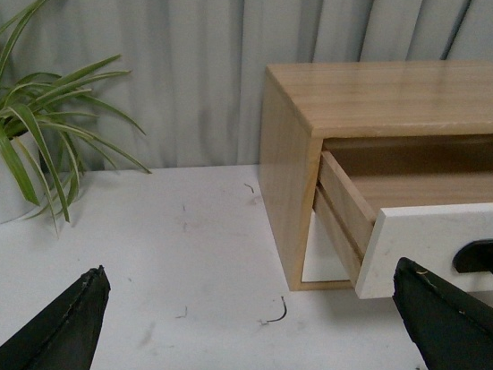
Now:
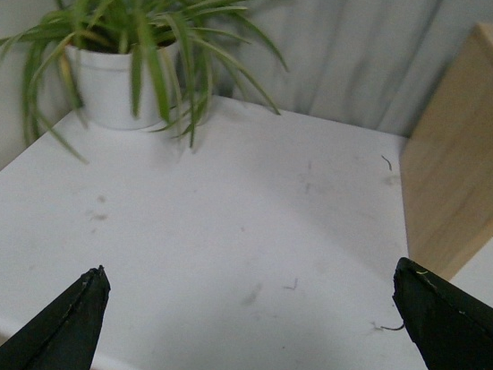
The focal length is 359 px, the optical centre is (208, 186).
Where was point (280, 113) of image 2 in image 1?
[151, 171]
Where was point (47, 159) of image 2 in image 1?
out of view
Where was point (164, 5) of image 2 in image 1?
[12, 101]
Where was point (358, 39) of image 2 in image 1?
[192, 96]
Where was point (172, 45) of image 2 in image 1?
[26, 133]
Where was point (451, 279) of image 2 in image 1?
[305, 259]
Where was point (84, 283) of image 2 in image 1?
on the gripper
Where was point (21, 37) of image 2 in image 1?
out of view
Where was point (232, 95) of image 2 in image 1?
[104, 167]
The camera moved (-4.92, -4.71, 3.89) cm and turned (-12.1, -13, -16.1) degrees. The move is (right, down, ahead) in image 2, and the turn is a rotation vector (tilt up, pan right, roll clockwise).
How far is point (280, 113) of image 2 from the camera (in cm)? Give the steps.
Match in image 1: (151, 171)
Lens distortion: small
With the camera's turn undone = (151, 171) rotated by (12.1, 13, 16.1) degrees = (249, 90)
Disparity in x = 249 - 280 = -31 px
Pixels from centre = 249 - 208 = 41 px
Depth = (focal length * move right - pixels from centre * move ahead) / disparity = (359 * (-4.92) - 41 * 3.89) / (-31) = (-1766.28 - 159.49) / (-31) = -1925.77 / (-31) = 62.1 cm
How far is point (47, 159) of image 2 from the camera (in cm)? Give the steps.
Match in image 1: out of view, so can't triangulate
Estimated depth: about 48.8 cm
